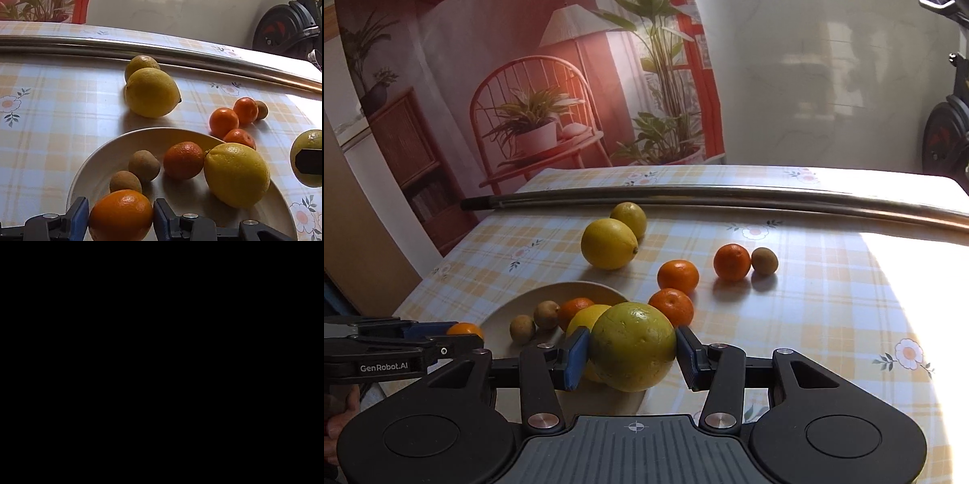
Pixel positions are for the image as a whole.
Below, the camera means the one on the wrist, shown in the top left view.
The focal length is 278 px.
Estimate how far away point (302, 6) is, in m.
1.008
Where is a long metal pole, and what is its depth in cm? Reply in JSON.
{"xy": [87, 51], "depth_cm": 39.0}
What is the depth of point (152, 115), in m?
0.301
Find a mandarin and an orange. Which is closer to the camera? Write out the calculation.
Mandarin: at (183, 159), depth ≈ 23.7 cm
Orange: at (120, 219), depth ≈ 13.4 cm
Comparison: 13.4 < 23.7
Answer: orange
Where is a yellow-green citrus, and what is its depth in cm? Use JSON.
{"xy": [314, 139], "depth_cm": 17.4}
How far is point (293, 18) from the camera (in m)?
1.076
